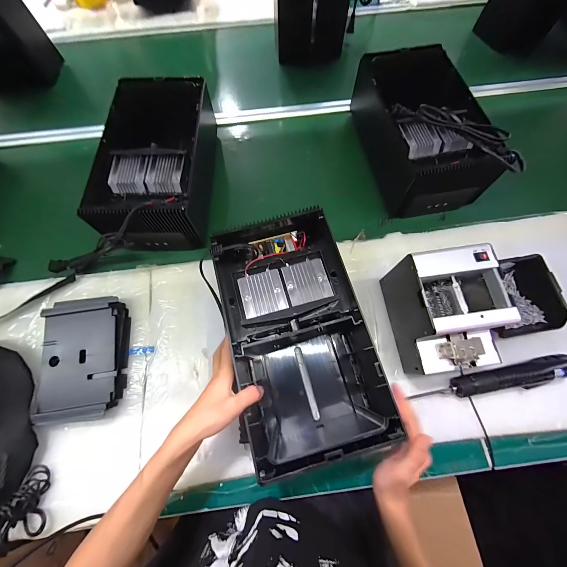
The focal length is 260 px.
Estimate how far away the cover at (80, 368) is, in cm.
46.6
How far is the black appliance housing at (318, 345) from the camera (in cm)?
43.1
